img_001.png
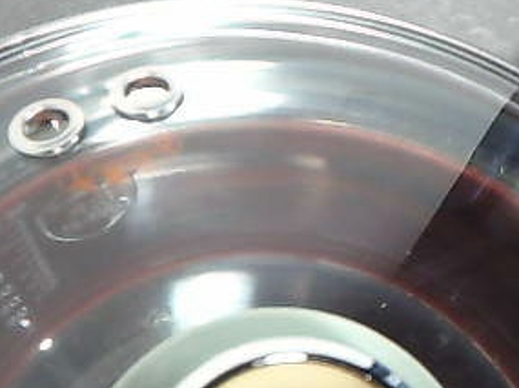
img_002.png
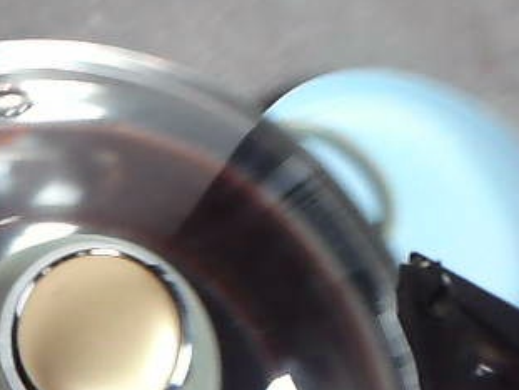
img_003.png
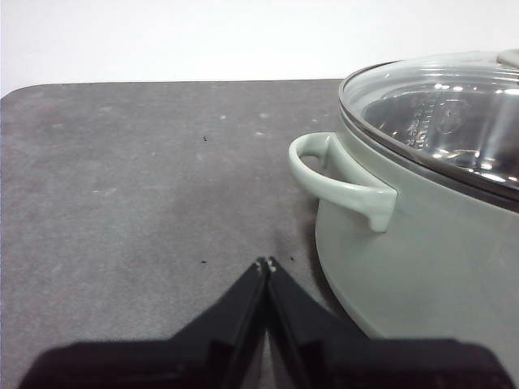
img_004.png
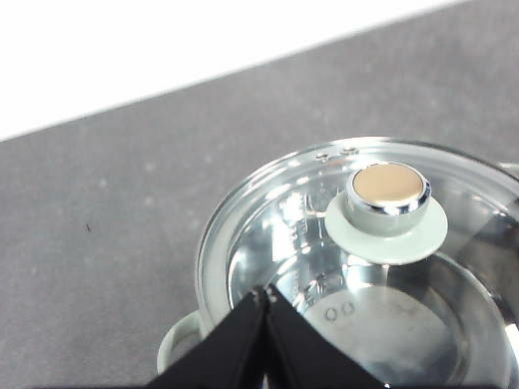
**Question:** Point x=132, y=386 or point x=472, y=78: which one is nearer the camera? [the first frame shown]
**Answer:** point x=132, y=386

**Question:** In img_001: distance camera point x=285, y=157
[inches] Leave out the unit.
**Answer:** 7.8

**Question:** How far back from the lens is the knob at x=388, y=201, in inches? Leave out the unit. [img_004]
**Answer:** 9.5

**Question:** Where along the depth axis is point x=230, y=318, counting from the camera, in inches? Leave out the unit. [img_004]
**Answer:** 4.1

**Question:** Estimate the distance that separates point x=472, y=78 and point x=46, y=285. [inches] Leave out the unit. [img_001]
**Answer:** 4.4

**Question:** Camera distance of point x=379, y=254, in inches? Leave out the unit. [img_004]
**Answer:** 9.7

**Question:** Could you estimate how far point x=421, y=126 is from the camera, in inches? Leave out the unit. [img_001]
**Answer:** 7.8

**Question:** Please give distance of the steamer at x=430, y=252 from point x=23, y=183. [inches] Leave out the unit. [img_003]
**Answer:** 16.2

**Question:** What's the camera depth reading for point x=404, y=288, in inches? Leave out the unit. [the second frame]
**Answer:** 5.4

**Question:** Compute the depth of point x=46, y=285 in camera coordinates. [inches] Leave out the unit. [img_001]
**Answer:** 7.6

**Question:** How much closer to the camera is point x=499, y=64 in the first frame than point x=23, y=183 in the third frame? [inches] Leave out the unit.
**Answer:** 7.8

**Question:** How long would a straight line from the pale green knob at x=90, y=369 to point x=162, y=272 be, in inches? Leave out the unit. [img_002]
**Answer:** 1.3

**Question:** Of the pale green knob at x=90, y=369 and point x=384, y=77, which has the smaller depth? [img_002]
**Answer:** pale green knob at x=90, y=369

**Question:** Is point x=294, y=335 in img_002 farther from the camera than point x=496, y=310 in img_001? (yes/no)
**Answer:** Yes.

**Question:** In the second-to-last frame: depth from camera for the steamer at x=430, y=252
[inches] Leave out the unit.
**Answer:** 6.8

